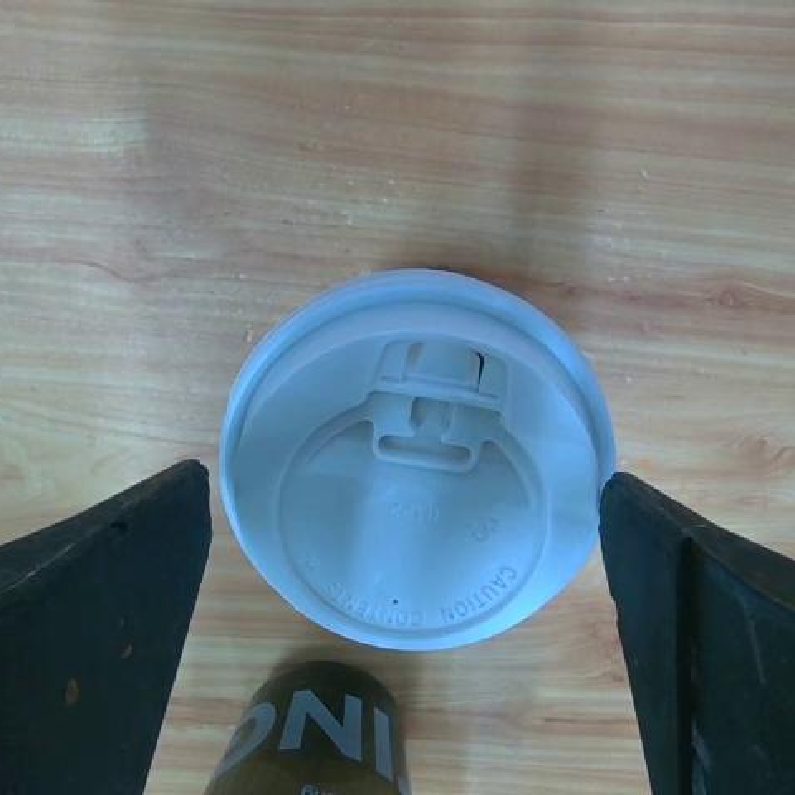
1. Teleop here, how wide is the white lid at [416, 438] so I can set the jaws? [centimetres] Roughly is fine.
Approximately 8 centimetres.
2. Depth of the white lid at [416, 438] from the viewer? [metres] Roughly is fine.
Its depth is about 0.15 metres.
